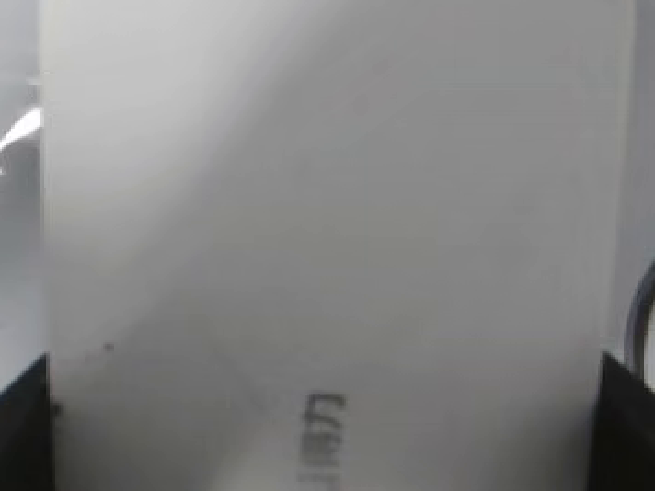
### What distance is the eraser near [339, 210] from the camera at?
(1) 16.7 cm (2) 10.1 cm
2

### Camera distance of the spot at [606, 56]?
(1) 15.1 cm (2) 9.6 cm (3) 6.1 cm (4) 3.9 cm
2

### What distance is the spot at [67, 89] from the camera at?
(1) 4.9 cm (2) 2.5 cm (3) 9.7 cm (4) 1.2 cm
3

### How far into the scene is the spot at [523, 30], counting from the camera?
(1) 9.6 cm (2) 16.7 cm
1

